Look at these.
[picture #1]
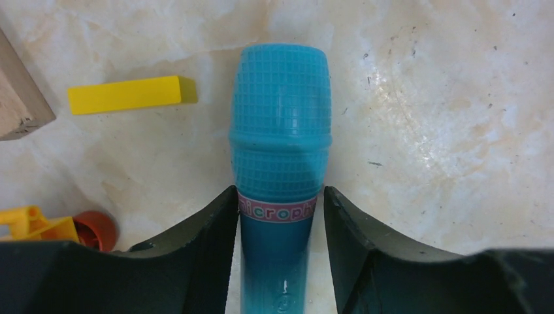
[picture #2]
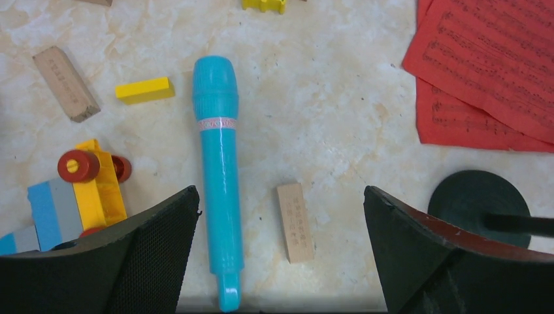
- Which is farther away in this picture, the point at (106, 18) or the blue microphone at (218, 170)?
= point at (106, 18)
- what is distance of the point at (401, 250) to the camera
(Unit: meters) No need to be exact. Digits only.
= 0.10
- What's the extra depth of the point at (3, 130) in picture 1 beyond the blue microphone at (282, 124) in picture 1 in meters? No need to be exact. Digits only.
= 0.03
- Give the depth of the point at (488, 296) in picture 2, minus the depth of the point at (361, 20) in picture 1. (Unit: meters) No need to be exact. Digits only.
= -0.08
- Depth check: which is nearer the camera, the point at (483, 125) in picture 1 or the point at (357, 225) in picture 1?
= point at (357, 225) in picture 1
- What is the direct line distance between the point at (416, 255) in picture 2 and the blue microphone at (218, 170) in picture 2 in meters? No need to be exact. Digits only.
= 0.19
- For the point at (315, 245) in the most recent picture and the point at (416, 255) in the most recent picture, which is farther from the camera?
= point at (315, 245) in the most recent picture
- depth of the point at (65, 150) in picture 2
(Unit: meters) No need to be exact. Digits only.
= 0.28
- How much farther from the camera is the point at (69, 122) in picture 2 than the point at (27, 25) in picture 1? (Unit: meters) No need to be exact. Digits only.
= 0.14
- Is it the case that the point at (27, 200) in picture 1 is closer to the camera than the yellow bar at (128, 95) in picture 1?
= no
